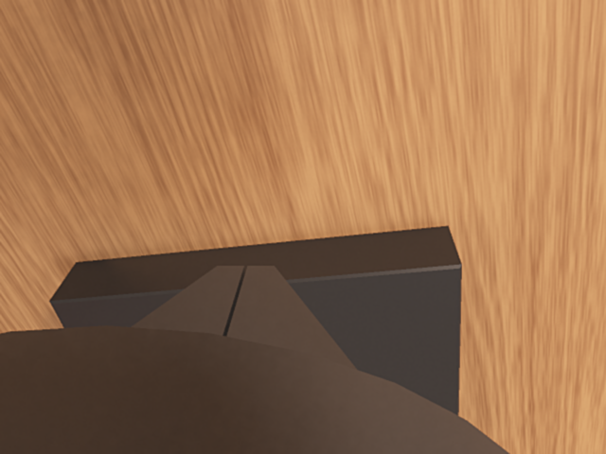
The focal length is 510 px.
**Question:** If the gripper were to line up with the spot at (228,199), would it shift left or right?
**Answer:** Left.

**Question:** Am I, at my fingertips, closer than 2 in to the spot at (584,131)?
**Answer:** No.

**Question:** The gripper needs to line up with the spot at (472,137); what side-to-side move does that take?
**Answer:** 2.4 in to the right.

